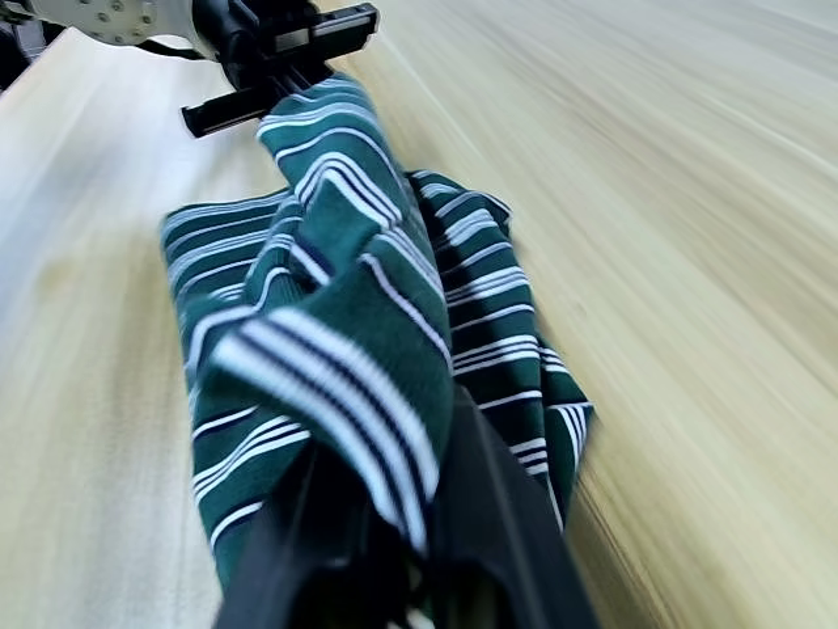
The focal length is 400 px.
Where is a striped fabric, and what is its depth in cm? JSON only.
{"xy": [354, 326], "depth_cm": 6.3}
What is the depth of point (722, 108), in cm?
29.6
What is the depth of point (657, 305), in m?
0.19
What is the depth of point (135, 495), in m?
0.16
